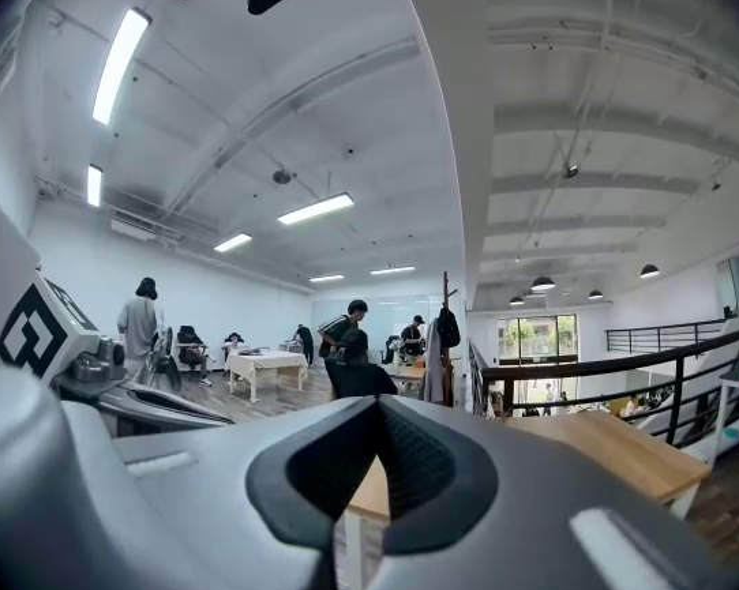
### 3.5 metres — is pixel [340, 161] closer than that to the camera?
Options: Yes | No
Yes

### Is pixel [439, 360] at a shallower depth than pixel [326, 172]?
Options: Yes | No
Yes

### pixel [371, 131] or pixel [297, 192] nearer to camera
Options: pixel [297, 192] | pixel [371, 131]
pixel [371, 131]

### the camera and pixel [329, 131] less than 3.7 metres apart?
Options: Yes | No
Yes

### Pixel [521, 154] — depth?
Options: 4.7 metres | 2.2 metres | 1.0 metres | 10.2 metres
2.2 metres

